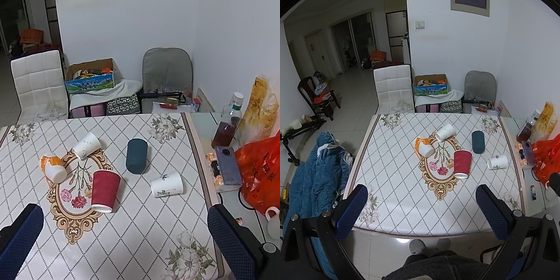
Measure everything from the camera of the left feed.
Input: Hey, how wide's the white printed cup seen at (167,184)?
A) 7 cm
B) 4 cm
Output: A
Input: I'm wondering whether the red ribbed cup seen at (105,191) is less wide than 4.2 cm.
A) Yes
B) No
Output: B
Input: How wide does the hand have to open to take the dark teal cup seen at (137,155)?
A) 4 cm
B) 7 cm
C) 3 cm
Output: B
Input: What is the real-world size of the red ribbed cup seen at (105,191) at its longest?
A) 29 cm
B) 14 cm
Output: B
